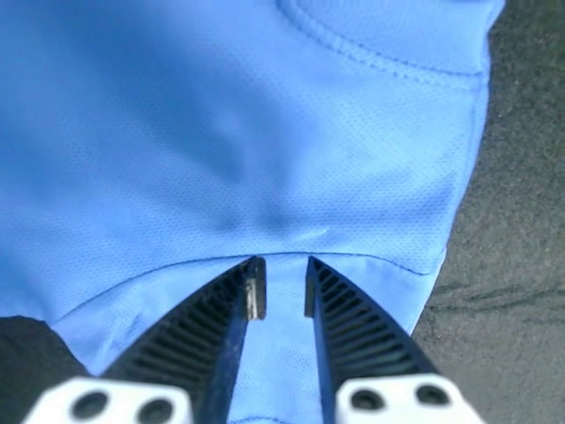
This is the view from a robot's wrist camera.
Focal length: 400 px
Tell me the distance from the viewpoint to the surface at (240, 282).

approximately 11.8 centimetres

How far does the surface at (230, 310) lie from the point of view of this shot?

approximately 10.4 centimetres

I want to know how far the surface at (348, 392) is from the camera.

approximately 7.6 centimetres

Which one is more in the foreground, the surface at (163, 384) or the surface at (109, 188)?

the surface at (163, 384)

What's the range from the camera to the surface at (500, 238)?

approximately 15.3 centimetres

